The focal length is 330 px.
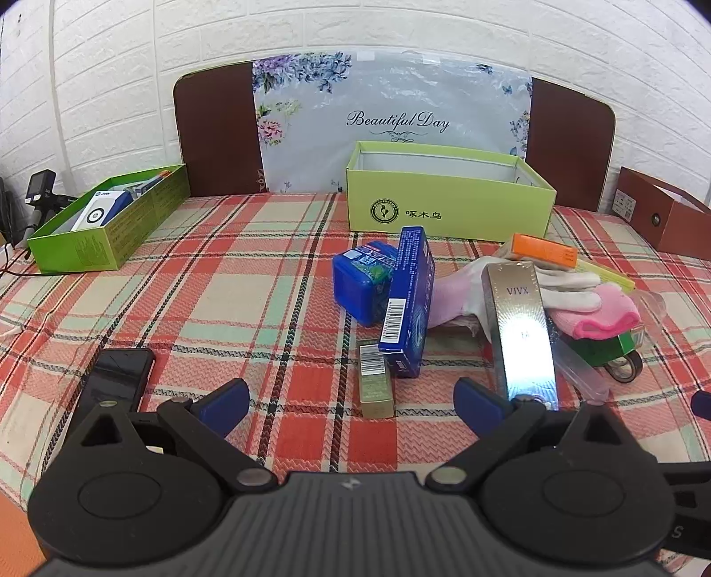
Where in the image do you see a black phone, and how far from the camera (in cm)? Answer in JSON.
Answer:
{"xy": [118, 382], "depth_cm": 23.6}

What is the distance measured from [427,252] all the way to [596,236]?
40.6cm

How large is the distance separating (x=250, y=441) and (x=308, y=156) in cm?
48.6

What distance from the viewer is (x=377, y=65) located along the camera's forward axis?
43.9 centimetres

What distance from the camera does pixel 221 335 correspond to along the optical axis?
29.4 cm

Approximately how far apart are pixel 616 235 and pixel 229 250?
65.4cm

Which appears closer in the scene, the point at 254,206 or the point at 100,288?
the point at 100,288

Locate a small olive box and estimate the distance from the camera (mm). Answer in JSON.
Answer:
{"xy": [376, 382], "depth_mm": 228}

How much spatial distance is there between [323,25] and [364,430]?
58.9 cm

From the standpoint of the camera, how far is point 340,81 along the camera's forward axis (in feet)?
1.498

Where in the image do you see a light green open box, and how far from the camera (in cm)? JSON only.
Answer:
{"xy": [449, 200], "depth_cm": 38.6}

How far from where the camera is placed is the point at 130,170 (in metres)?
0.572

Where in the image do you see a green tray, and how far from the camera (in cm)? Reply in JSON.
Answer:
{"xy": [107, 222], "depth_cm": 35.0}

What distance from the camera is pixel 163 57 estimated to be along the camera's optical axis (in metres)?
0.427

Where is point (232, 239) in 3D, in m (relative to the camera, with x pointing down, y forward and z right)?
(-0.086, 0.437, -0.165)

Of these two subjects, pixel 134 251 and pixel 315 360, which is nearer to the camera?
pixel 315 360

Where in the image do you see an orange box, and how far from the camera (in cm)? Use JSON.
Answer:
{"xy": [545, 251], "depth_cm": 25.4}

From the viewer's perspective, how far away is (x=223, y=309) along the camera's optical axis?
32.4 cm

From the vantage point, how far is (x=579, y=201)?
1.788ft

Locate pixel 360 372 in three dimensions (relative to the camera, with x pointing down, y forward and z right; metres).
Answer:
(0.052, 0.237, 0.007)

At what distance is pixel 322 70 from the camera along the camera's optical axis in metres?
0.445

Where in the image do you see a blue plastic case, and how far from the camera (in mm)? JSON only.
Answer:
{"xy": [362, 280], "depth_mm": 278}
